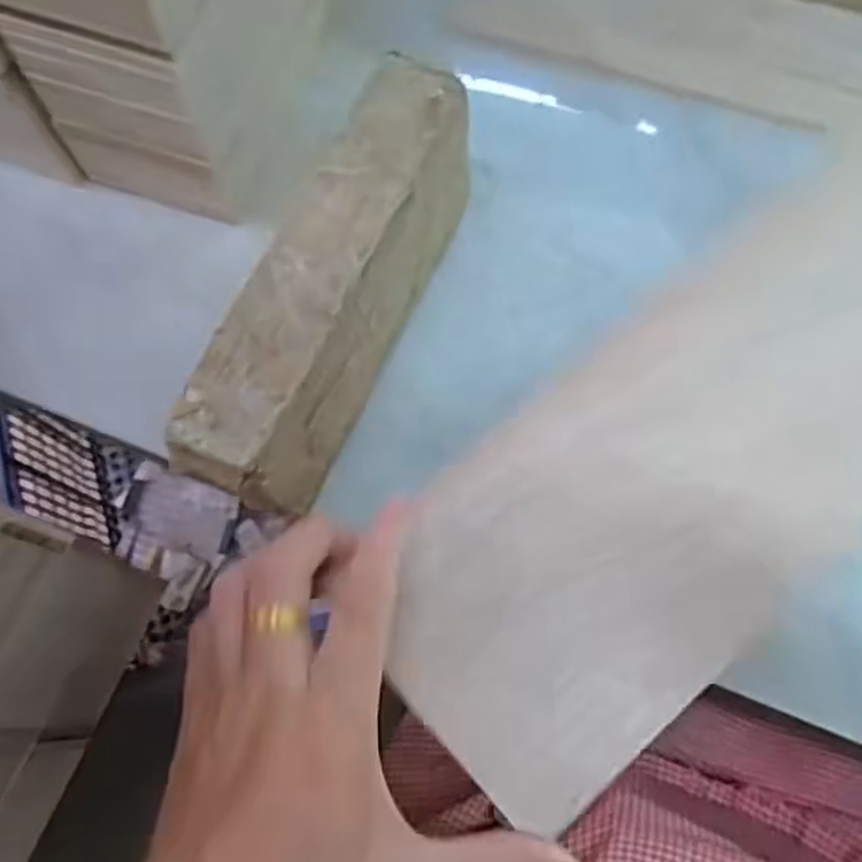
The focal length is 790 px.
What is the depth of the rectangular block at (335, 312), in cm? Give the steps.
Opposite edges: (448, 72), (225, 489)
True size ~ 22.6 cm
Apparent size = sqrt((448 - 225)**2 + (489 - 72)**2) = 473 px
Depth = focal length * true size / apparent size = 790 * 22.6 / 473 = 37.7 cm
